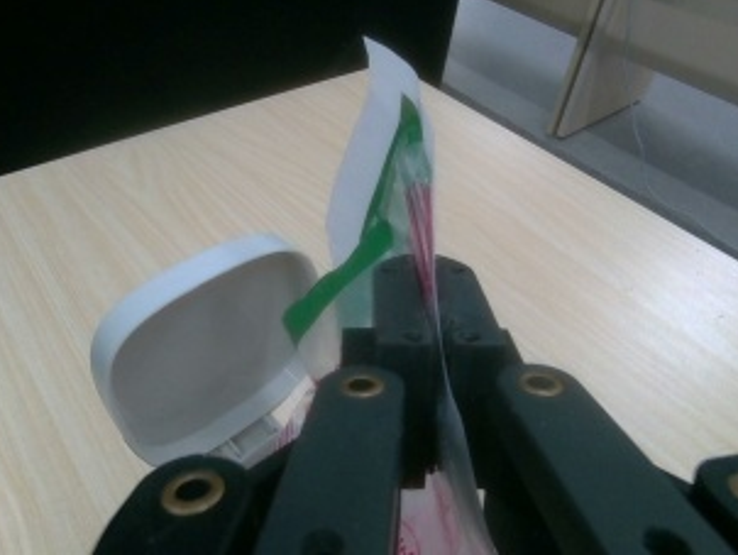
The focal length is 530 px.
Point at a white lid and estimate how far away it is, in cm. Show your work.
Position in the image: (199, 367)
Edges: (107, 409), (306, 290)
Size in the image = sqrt((306 - 107)**2 + (409 - 290)**2) = 232 px
Physical size ~ 7.0 cm
Distance = focal length * physical size / size in the image = 530 * 7.0 / 232 = 16.0 cm
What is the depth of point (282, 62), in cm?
97.8
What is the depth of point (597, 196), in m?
0.497
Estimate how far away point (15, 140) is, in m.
0.680
